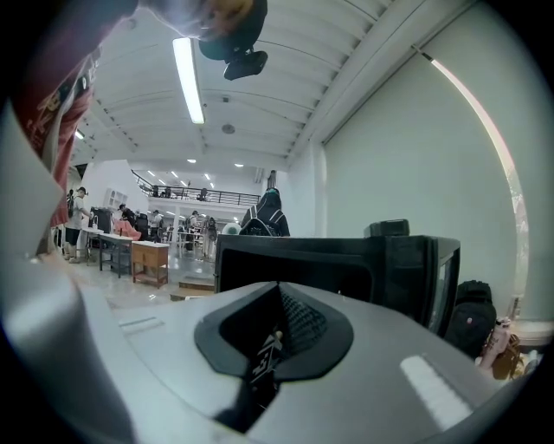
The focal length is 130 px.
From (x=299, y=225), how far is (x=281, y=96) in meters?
1.99

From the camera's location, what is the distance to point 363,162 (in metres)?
1.18

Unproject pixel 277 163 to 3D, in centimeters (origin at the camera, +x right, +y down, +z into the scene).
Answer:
(-2.3, -126.5, 289.4)

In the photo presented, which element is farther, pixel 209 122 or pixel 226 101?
pixel 209 122

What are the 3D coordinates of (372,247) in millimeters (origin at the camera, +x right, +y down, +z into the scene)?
(101, 32, 121)

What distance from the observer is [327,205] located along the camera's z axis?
1.76 m

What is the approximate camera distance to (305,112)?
1.71 m

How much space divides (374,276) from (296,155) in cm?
280.7

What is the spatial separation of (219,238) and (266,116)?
7.509 ft

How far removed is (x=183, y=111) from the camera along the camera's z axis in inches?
59.61

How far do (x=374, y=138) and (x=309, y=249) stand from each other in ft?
5.03

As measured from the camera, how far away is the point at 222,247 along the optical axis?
1.037 ft

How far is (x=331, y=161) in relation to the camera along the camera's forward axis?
5.750ft

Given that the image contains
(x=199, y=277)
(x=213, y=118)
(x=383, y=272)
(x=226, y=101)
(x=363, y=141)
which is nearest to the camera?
(x=383, y=272)

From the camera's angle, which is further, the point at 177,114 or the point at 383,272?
the point at 177,114

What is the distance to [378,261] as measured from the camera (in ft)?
0.36

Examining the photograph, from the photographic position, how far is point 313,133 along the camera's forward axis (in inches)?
73.07

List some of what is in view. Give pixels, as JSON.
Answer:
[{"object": "fridge", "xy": [346, 270]}]
